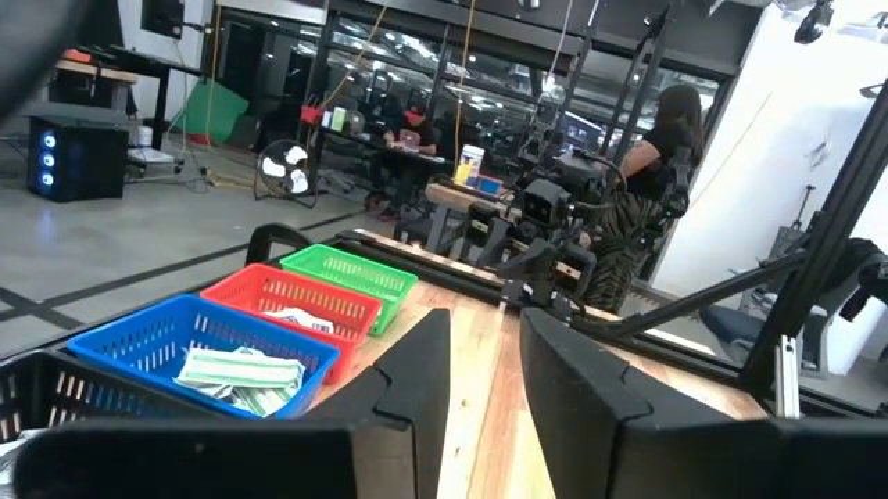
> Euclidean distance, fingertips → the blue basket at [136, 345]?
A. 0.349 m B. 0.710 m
A.
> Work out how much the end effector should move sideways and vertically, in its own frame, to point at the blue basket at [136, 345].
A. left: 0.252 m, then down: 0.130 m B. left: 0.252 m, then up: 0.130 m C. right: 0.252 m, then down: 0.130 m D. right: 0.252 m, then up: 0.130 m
A.
